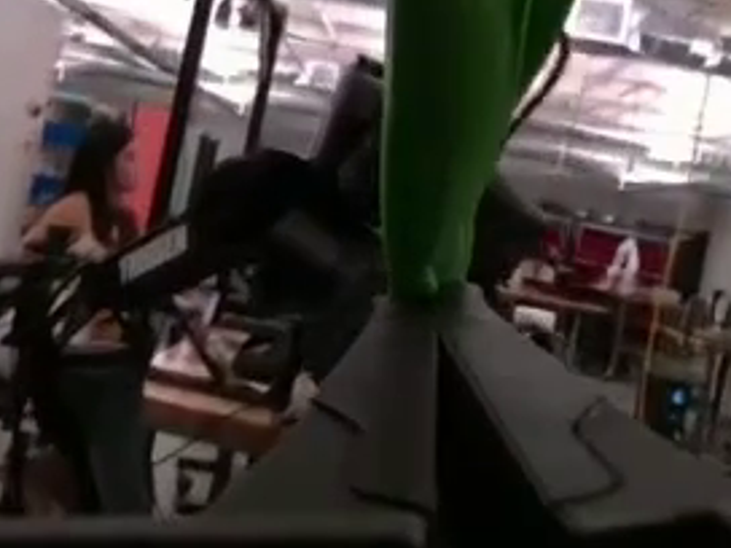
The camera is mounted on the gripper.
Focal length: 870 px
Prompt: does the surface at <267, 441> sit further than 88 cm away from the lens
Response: yes

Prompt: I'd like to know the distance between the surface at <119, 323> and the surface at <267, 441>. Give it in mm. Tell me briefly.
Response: Taking depth into account, the surface at <119, 323> and the surface at <267, 441> are 1127 mm apart.

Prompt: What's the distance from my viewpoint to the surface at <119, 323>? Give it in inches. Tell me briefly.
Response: The surface at <119, 323> lies at roughly 25.8 in from the camera.

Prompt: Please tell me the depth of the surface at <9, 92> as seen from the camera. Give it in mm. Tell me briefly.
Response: The depth of the surface at <9, 92> is 5075 mm.

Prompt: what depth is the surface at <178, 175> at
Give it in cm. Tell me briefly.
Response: The camera sees the surface at <178, 175> at a depth of 198.4 cm.

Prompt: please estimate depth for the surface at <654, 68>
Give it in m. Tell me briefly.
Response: The camera sees the surface at <654, 68> at a depth of 5.214 m.

